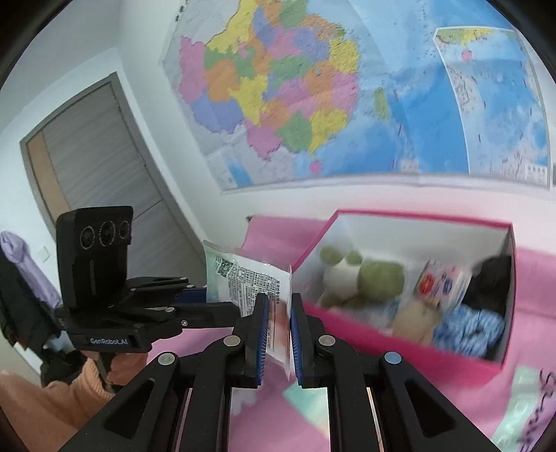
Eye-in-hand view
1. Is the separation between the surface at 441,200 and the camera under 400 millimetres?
Yes.
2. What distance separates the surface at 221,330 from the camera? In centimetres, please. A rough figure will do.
37
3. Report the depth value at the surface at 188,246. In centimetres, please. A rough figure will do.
141
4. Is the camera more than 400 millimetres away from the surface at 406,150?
No.
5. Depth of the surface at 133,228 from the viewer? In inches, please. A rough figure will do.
45
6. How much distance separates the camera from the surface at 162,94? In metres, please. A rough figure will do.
0.64
